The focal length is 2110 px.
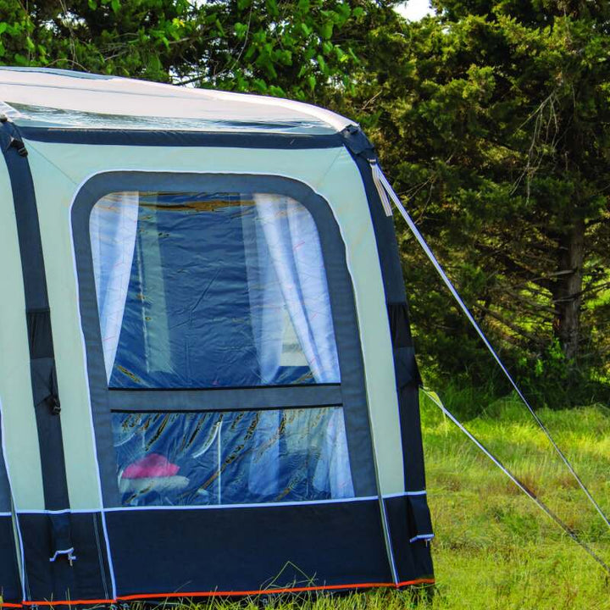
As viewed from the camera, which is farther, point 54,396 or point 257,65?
point 257,65

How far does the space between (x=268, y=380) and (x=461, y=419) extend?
331 inches

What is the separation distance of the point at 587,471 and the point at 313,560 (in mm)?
4849

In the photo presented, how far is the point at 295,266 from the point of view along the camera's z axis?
25.3 ft

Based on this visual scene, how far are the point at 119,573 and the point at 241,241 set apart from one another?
1.37m

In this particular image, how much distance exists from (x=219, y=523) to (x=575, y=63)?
8901mm

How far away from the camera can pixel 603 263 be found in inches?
685

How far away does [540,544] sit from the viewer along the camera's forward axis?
30.9ft

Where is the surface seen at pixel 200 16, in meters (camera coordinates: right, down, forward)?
(-0.82, -2.26, 16.55)

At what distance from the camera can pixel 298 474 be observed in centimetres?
763

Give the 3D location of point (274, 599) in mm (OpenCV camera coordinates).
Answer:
(-104, 994, 7125)

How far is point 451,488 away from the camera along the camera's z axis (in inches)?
447

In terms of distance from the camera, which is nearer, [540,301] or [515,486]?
[515,486]

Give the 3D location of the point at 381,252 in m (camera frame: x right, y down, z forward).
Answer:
(0.28, -0.19, 7.76)

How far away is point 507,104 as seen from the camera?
640 inches

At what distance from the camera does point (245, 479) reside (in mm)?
7531

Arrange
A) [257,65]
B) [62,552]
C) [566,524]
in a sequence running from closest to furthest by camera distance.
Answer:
1. [62,552]
2. [566,524]
3. [257,65]

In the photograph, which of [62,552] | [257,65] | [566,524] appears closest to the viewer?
[62,552]

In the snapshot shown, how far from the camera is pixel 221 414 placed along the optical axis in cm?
748

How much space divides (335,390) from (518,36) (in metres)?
8.51

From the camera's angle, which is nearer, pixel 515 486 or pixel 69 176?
pixel 69 176

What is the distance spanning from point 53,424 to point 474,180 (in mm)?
9949

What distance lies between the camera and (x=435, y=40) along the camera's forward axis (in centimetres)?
1695
